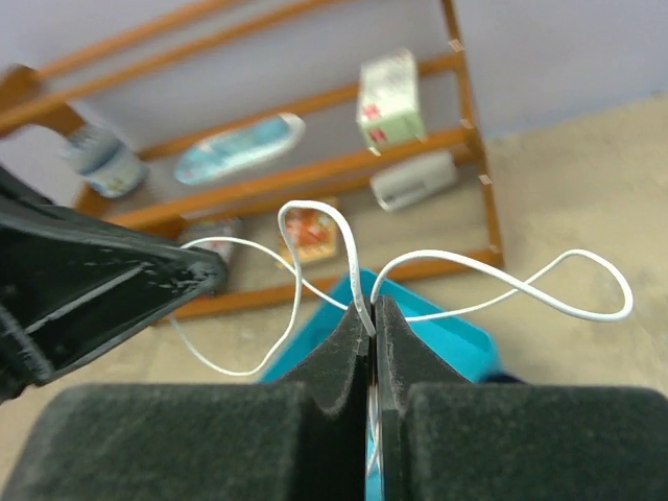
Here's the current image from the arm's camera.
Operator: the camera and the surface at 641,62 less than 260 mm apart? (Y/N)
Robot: N
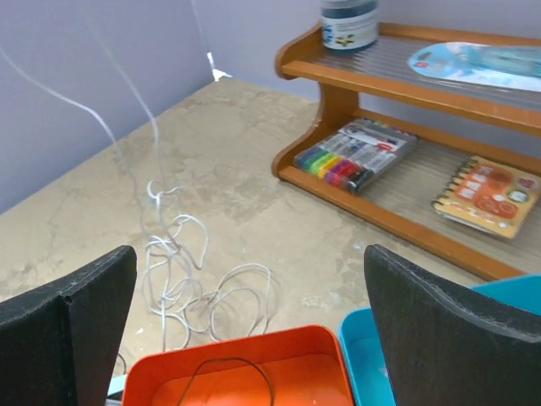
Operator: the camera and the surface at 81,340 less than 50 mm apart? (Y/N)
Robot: N
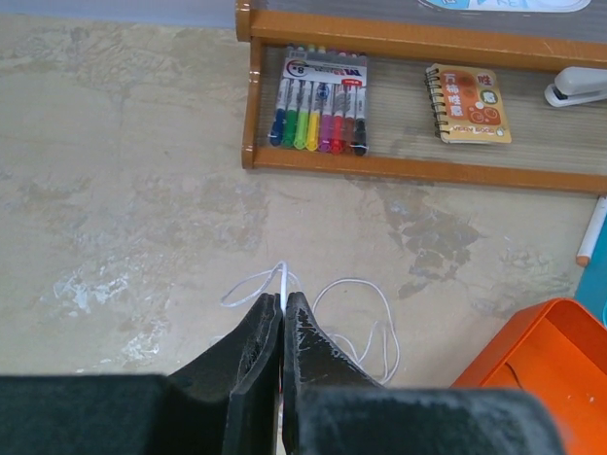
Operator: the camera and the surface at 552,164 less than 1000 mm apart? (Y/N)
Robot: Y
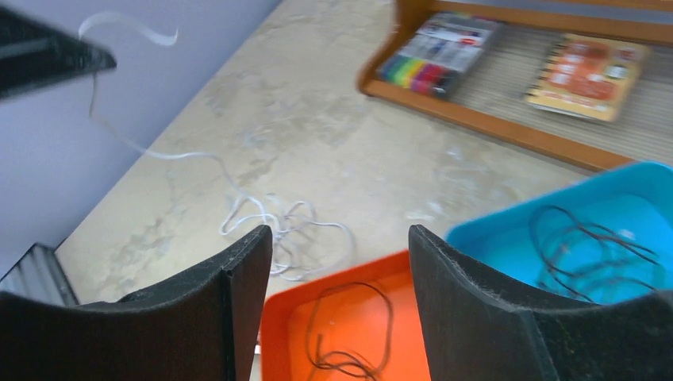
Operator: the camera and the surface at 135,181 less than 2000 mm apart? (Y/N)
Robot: Y
